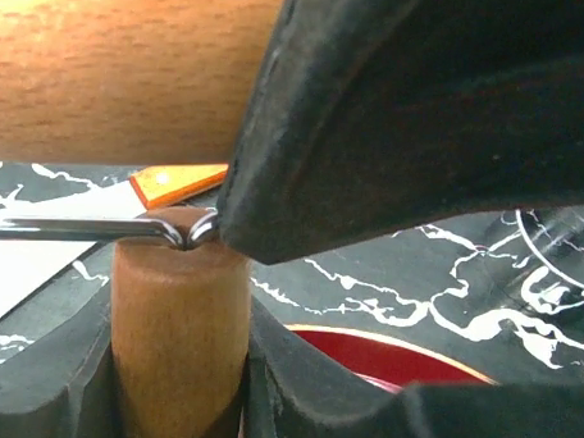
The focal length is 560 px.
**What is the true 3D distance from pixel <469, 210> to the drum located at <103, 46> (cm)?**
The segment joining pixel <469, 210> and the drum located at <103, 46> has a length of 4.5 centimetres.

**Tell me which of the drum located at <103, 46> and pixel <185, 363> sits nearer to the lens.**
Of the drum located at <103, 46> and pixel <185, 363>, the lower depth value goes to the drum located at <103, 46>.

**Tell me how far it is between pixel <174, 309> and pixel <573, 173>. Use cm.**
The vector from pixel <174, 309> to pixel <573, 173> has a length of 5.2 centimetres.

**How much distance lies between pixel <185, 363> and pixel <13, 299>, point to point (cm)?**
Measured in 3D, the distance from pixel <185, 363> to pixel <13, 299> is 19.7 centimetres.

